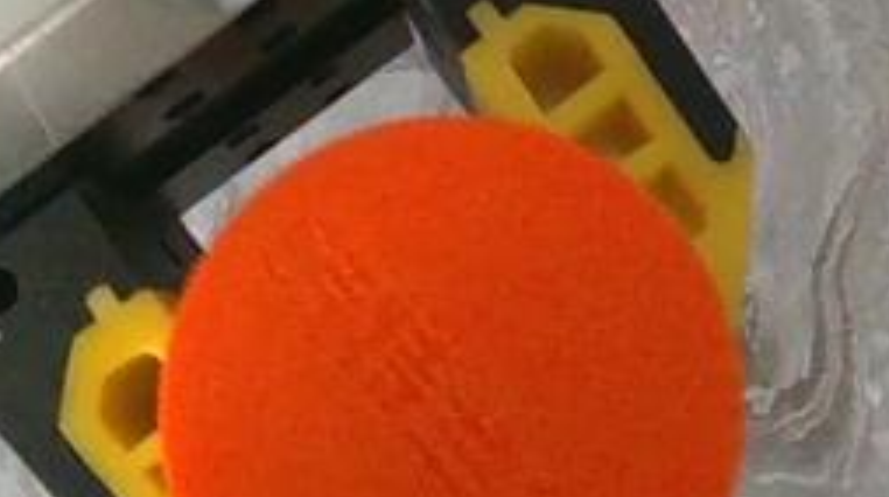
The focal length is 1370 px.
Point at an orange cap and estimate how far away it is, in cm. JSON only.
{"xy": [453, 383], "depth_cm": 11.3}
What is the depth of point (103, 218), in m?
0.18
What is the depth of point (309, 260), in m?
0.12
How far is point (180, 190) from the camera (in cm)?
20.6
